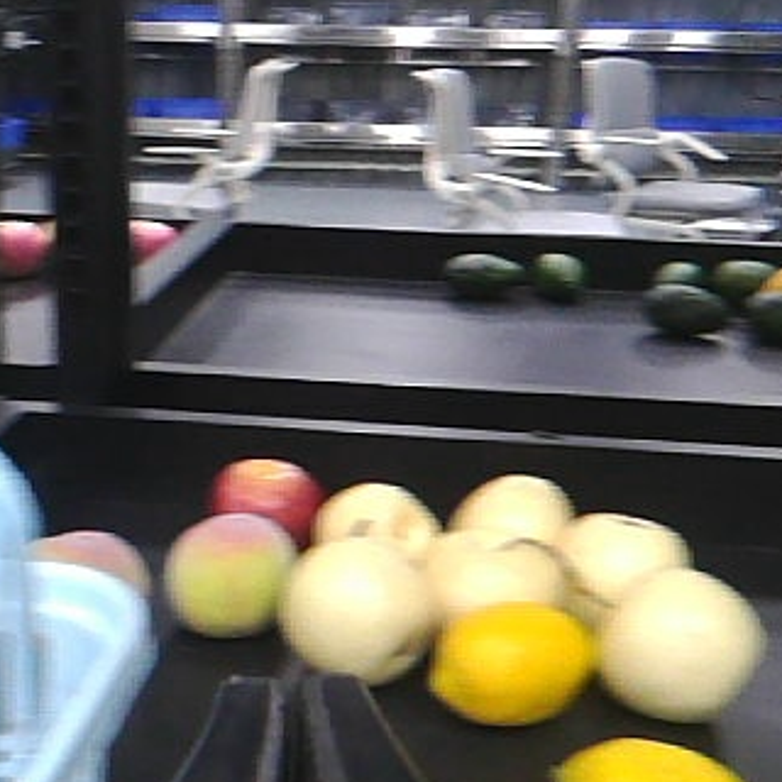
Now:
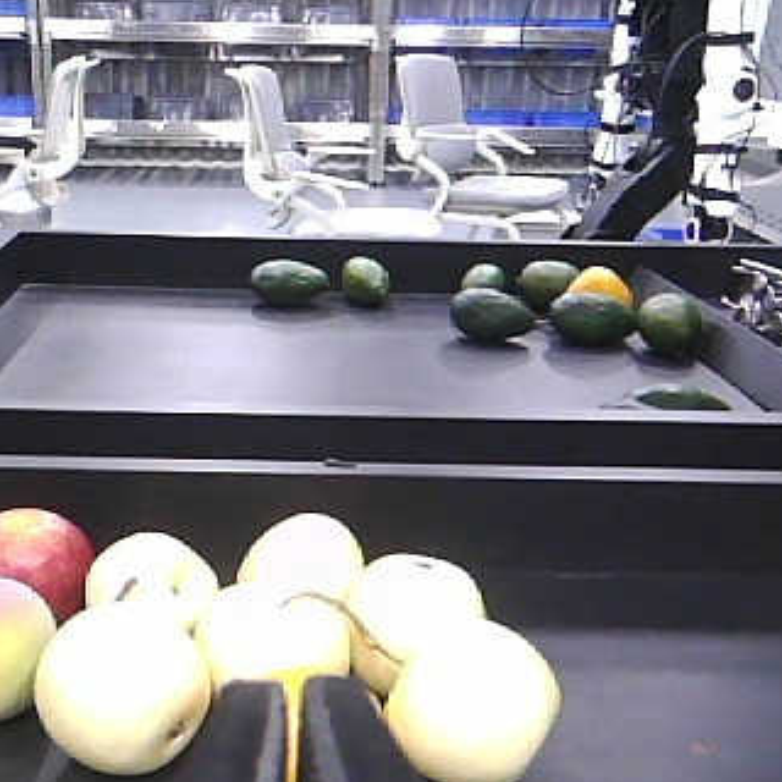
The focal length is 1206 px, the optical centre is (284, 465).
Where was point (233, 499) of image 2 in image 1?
[446, 460]
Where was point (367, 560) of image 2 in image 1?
[575, 517]
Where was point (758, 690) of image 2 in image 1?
out of view
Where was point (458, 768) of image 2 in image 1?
[658, 701]
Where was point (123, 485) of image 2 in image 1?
[344, 444]
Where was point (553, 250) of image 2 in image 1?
[750, 250]
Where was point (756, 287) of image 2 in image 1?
out of view
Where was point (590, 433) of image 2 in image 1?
out of view
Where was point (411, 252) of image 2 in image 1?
[605, 250]
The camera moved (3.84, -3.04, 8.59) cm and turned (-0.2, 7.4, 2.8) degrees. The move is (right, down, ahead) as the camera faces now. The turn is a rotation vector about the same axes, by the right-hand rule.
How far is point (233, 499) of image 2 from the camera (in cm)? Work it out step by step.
Same point in image 1: (446, 460)
Lens distortion: small
Corrected for the turn = (446, 460) rotated by (0.2, -7.4, -2.8) degrees = (289, 452)
Disparity in x = 289 - 233 = 56 px
Pixels from centre = 289 - 284 = 5 px
Depth = (focal length * move right - pixels from centre * move ahead) / disparity = (1206 * 3.84 - 5 * 8.59) / 56 = (4631.04 - 42.95) / 56 = 4588.09 / 56 = 81.9 cm
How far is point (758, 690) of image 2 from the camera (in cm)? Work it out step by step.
Same point in image 1: out of view, so can't triangulate
Depth ~ 68.9 cm
